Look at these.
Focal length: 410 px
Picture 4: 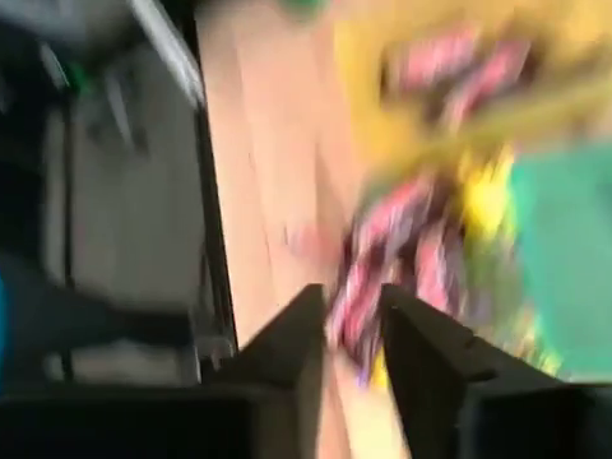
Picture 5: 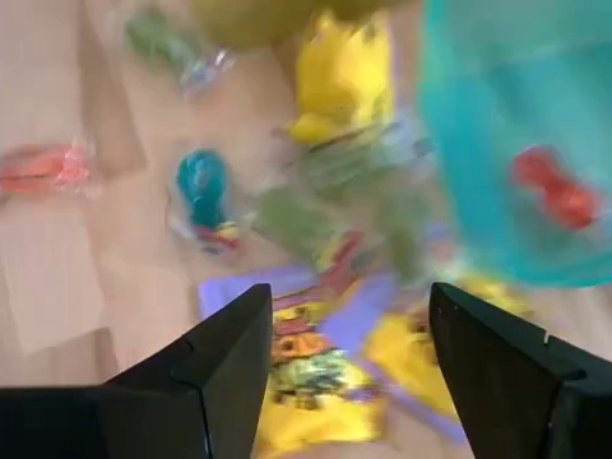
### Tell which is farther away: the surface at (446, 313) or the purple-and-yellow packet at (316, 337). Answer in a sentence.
Comparing the surface at (446, 313) with the purple-and-yellow packet at (316, 337), the object at greater depth is the purple-and-yellow packet at (316, 337).

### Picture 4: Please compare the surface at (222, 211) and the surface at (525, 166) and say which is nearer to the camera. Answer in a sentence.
Looking at the surface at (222, 211) and the surface at (525, 166), what sits nearer the lens is the surface at (525, 166).

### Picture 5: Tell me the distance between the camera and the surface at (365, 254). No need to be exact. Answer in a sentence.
The z-distance from the camera to the surface at (365, 254) is 0.19 metres.

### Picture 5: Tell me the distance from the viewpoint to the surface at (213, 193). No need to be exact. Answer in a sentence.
The depth of the surface at (213, 193) is 0.21 metres.

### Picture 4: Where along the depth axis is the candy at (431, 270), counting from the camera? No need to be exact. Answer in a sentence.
The candy at (431, 270) sits 0.27 metres from the camera.

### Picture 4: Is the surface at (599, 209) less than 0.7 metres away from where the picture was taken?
Yes

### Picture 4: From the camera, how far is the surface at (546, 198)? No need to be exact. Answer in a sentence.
The range from the camera to the surface at (546, 198) is 0.28 metres.

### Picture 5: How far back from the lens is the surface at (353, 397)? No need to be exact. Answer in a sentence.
The estimated depth of the surface at (353, 397) from the camera is 0.18 metres.

